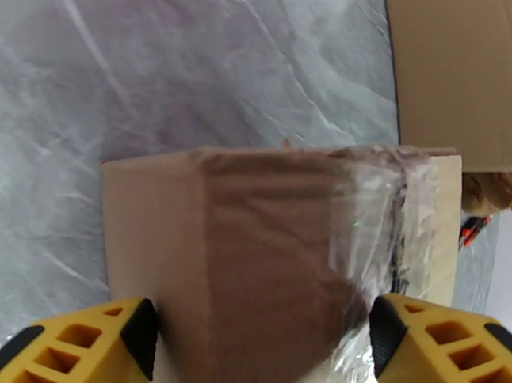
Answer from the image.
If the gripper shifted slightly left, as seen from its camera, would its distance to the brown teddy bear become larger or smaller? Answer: Larger
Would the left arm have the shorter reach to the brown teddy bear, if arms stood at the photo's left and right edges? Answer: No
